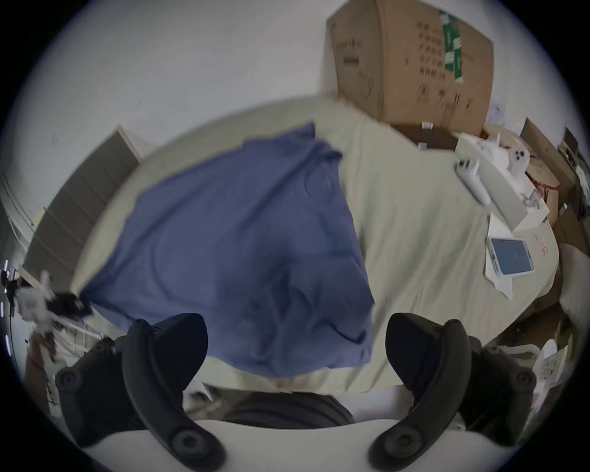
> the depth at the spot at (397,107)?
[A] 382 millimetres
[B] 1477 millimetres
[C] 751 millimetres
[A]
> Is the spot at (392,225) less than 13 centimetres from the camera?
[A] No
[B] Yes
[A]
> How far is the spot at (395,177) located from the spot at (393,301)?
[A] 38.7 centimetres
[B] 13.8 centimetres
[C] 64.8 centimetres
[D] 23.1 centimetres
[D]
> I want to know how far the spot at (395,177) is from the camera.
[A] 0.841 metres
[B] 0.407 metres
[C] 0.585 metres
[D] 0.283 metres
[D]
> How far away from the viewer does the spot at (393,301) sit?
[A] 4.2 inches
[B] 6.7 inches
[B]
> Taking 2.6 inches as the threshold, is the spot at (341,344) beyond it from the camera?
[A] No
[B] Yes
[B]
